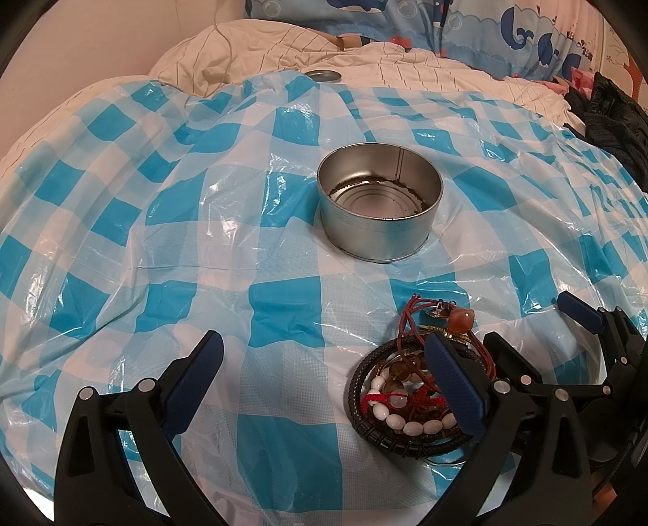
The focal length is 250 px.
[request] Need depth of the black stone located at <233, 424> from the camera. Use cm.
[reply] not in this picture
[request] Work out how far the blue-and-white checked plastic sheet located at <194, 227> is from the camera's viewpoint. Use cm.
[reply] ~18.7 cm
[request] Please tell me whether pixel <455, 129> or pixel <337, 181> is farther from the camera.
[reply] pixel <455, 129>
[request] How far would I have to move to get from pixel <402, 60> to pixel <352, 210> in a straight line (cm)?
[reply] ~76.1 cm
